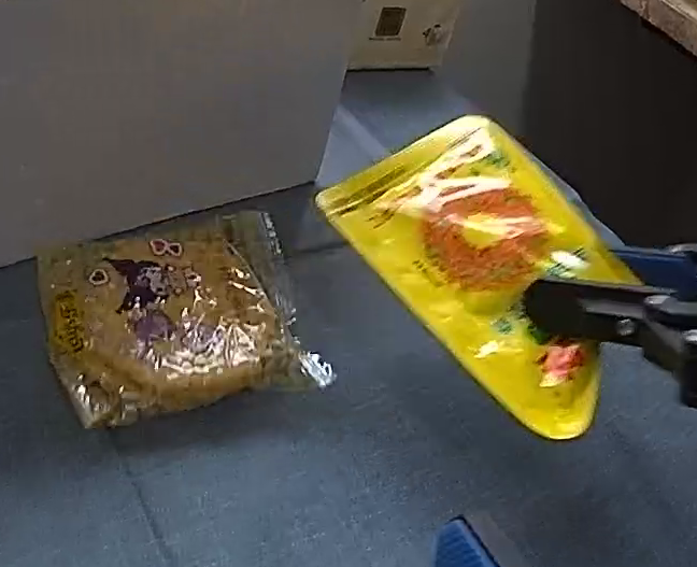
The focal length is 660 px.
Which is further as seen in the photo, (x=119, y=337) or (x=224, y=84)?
(x=224, y=84)

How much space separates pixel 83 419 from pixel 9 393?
0.100ft

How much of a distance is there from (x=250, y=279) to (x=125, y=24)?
0.108 metres

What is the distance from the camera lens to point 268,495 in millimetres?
212

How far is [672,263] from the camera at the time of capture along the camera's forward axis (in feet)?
0.744

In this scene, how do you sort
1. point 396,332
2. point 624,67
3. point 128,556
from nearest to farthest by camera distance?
1. point 128,556
2. point 396,332
3. point 624,67

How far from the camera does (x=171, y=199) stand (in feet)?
0.943

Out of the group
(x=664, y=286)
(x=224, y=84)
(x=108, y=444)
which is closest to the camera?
(x=108, y=444)

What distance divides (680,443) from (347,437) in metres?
0.178

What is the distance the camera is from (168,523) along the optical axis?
0.635ft

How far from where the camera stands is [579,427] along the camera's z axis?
0.206 meters

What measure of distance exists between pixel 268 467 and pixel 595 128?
0.911 meters

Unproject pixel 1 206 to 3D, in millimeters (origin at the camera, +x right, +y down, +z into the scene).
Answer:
(-131, -32, 227)

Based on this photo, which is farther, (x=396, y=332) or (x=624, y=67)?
(x=624, y=67)

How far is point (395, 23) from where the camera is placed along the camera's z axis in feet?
1.484

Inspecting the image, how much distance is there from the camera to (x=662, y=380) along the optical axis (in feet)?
1.052

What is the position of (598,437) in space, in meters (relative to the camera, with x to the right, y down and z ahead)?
(0.116, 0.065, 0.278)

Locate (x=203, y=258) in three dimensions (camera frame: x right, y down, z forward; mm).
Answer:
(-57, -10, 258)

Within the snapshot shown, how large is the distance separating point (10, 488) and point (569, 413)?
0.185 meters

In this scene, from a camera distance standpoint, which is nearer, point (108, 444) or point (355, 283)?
point (108, 444)

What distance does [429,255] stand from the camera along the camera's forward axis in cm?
23.9

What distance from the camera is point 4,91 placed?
0.647 feet

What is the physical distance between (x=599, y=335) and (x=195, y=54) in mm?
178
